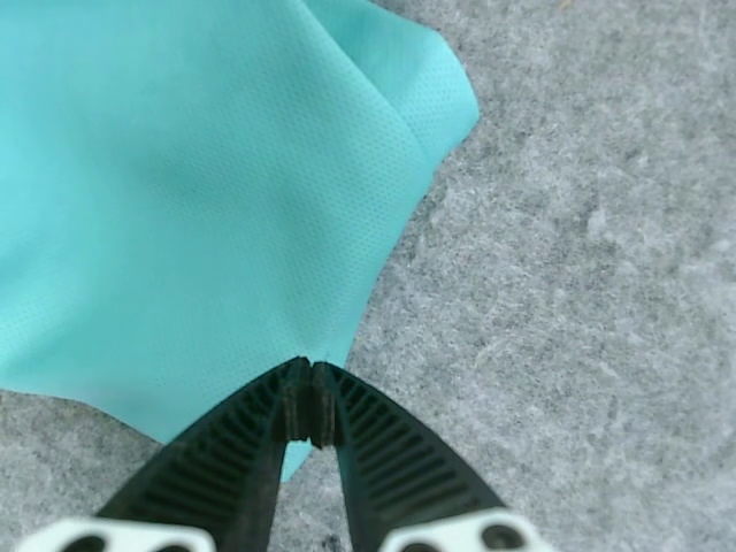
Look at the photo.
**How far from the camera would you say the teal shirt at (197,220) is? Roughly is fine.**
161 mm

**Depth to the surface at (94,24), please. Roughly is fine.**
159 mm

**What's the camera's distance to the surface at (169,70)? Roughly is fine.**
159 mm

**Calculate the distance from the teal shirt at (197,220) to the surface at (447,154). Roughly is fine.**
83 mm

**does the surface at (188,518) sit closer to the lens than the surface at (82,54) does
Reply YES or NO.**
YES

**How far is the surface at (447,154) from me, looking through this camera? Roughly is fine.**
171 mm

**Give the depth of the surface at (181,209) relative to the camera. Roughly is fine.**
161 mm

